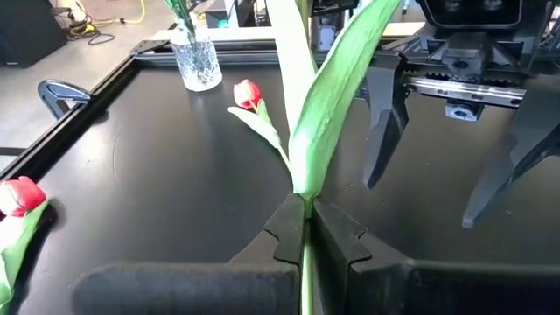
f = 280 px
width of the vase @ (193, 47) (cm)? 6.0 centimetres
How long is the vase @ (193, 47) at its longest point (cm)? 9.2 centimetres
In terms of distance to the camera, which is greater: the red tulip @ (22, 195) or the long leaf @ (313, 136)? the red tulip
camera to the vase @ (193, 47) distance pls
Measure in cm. 41.8 centimetres
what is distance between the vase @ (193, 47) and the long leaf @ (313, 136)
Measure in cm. 38.2 centimetres
